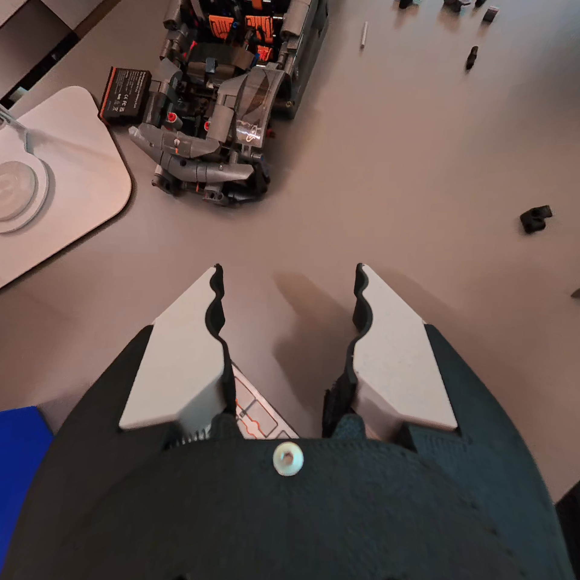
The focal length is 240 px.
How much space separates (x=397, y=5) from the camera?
21.7 cm

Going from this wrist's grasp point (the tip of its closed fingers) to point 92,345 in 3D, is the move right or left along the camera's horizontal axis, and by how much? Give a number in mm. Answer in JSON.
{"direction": "left", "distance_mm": 170}

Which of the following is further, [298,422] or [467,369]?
[298,422]

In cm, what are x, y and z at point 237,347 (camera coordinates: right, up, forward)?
(-4.1, -4.5, 19.1)

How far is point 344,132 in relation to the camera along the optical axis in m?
0.206

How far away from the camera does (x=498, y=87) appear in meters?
0.192

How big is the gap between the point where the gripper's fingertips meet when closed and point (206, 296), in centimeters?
6.3

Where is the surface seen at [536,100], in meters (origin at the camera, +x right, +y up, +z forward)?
(0.189, 0.145, 0.186)

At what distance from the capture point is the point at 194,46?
0.196 meters

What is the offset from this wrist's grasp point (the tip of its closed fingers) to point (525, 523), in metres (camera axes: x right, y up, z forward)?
(0.042, -0.058, -0.108)

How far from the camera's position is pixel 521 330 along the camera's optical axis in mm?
164

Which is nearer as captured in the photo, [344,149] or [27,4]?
[344,149]

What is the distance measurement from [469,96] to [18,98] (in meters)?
0.465

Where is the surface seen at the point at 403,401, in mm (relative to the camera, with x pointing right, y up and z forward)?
(29, -29, 63)

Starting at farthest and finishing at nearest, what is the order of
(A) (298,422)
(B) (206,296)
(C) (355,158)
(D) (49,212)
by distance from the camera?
(D) (49,212)
(C) (355,158)
(A) (298,422)
(B) (206,296)

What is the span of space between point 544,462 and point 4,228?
468 millimetres

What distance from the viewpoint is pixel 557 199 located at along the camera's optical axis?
6.81 inches

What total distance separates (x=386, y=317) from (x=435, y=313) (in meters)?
0.106

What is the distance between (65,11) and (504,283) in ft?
1.743

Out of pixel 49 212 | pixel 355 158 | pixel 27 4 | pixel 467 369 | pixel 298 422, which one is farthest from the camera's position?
pixel 27 4

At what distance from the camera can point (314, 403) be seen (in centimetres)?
17.6

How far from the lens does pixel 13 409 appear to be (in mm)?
191

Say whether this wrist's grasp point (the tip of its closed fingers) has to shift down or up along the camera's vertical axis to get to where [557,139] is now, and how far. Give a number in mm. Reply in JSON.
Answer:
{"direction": "up", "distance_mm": 96}

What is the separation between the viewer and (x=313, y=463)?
4.9cm

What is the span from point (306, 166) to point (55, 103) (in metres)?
0.281

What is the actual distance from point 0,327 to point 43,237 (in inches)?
3.61

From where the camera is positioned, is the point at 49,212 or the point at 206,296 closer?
the point at 206,296
